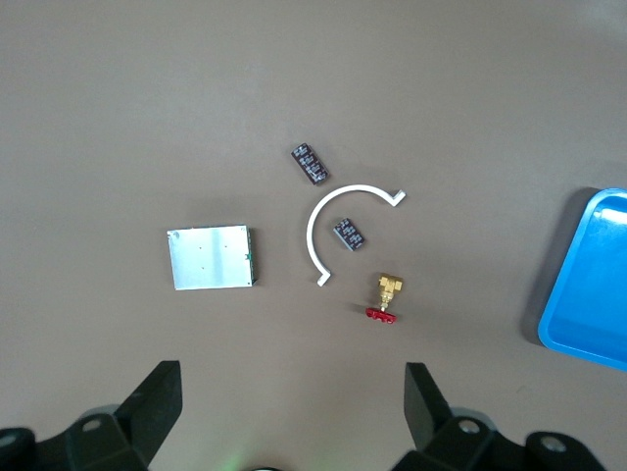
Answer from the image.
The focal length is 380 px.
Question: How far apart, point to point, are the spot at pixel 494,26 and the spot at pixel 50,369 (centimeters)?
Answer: 95.2 centimeters.

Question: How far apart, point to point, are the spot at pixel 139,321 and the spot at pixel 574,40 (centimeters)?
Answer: 83.1 centimeters.

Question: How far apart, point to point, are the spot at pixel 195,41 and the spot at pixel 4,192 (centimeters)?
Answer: 42.3 centimeters.

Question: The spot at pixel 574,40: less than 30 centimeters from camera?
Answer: No.

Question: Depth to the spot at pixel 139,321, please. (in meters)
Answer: 0.671 meters.

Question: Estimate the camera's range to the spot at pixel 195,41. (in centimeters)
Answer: 59.5 centimeters.

